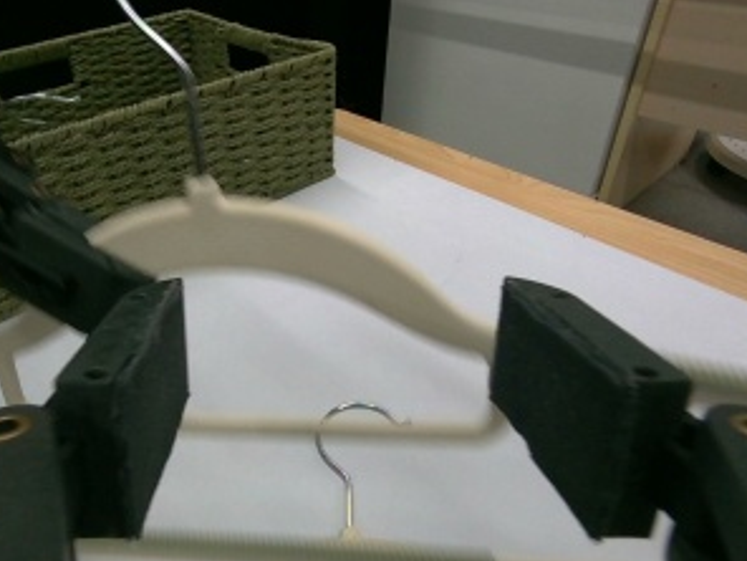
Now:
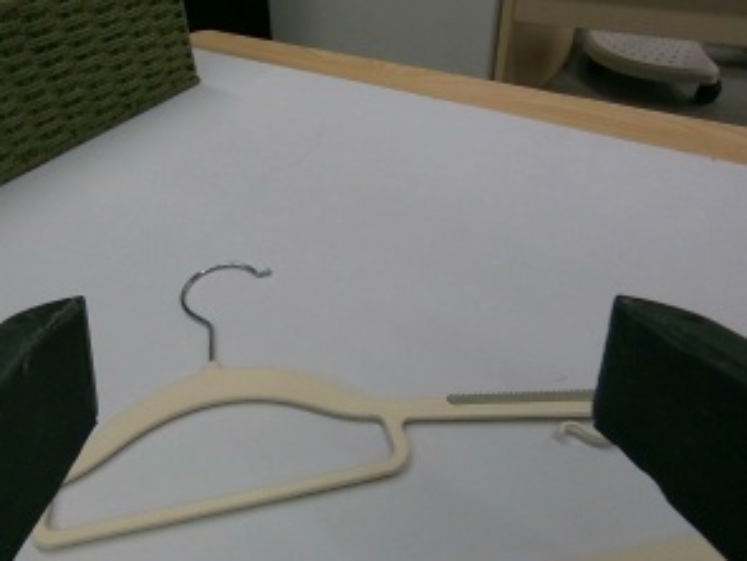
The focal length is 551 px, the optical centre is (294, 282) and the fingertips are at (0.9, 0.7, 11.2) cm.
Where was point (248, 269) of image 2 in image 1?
[386, 415]
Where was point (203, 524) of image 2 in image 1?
out of view
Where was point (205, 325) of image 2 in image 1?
[342, 479]
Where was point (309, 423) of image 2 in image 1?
out of view
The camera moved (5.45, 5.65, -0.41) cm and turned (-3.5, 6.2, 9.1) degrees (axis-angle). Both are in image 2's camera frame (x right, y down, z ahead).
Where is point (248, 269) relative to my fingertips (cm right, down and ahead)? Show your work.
In image 1: (386, 415)
Lens distortion: small
With the camera's turn undone = (386, 415) rotated by (3.5, -6.2, -9.1) degrees = (342, 367)
Shift in y = 367 - 269 = 98 px
Pixels from centre = 367 - 282 = 85 px
Depth = (focal length * move down - pixels from centre * move ahead) / shift = (551 * 5.65 - 85 * (-0.41)) / 98 = (3113.15 - (-34.85)) / 98 = 3148 / 98 = 32.1 cm
Right of the camera = (x - centre x) * depth / focal length = (248 - 294) * 32.1 / 551 = -2.7 cm
Down from the camera = (y - centre y) * depth / focal length = (269 - 282) * 32.1 / 551 = -0.8 cm
From the fingertips = (right, down, depth) - fingertips = (-2.7, -0.8, 32.1) - (0.9, 0.7, 11.2) = (-3.6, -1.5, 20.9) cm
Is that point where the fingertips would close? no
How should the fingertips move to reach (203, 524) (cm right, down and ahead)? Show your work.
In image 1: out of view, so can't triangulate
Depth by eye ~ 21.1 cm
Right of the camera = (x - centre x) * depth / focal length = (203 - 294) * 21.1 / 551 = -3.5 cm
Down from the camera = (y - centre y) * depth / focal length = (524 - 282) * 21.1 / 551 = 9.3 cm
From the fingertips = (right, down, depth) - fingertips = (-3.5, 9.3, 21.1) - (0.9, 0.7, 11.2) = (-4.4, 8.6, 9.9) cm
Is that point where the fingertips would close? no
